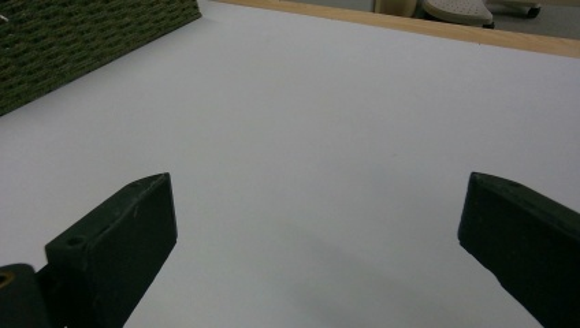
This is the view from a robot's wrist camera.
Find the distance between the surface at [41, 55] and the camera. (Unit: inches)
About 14 in from the camera.
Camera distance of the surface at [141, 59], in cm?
Somewhere near 42 cm.
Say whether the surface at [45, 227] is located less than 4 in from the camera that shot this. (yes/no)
no
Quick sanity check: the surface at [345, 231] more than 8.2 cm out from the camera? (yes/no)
yes
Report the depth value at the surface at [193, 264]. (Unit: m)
It's roughly 0.19 m from the lens.
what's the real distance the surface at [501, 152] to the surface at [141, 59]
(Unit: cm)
approx 44 cm
